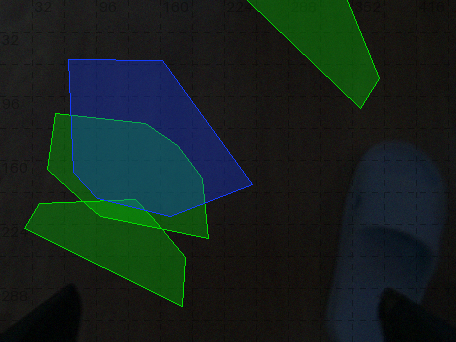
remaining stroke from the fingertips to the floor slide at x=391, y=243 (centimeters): 25
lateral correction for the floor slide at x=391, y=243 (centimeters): 20 right
